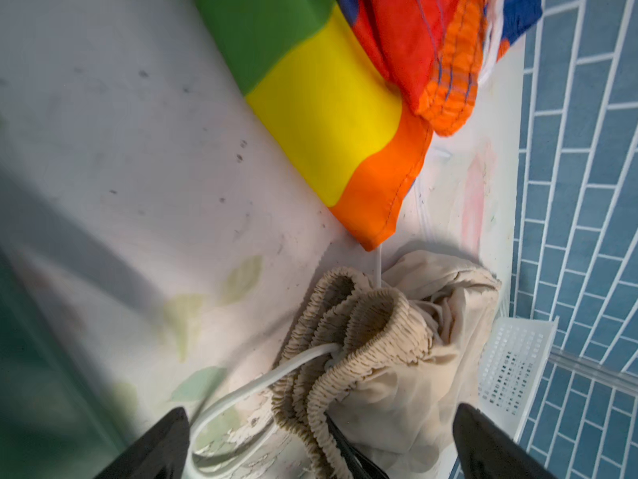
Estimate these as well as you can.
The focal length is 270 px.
Query: The spot at pixel 563,433 from the spot at pixel 390,179, distance? (Unit: centimeters) Digits only.
Result: 93.7
Query: Which of the two, the spot at pixel 390,179 or the spot at pixel 481,361, is further from the camera?
Result: spot at pixel 481,361
Query: Quick one: depth of the spot at pixel 393,64? (Unit: centimeters) Digits only.
Result: 12.7
Query: Which one is deeper in the image, the spot at pixel 28,402 or the spot at pixel 329,413?
Result: spot at pixel 329,413
Query: Tell me the distance from the viewpoint to the spot at pixel 563,433. (Unit: centimeters) Digits only.
Result: 67.6
Query: How far is the spot at pixel 99,345 from where the picture was taken? (Unit: centimeters) Digits only.
Result: 10.0
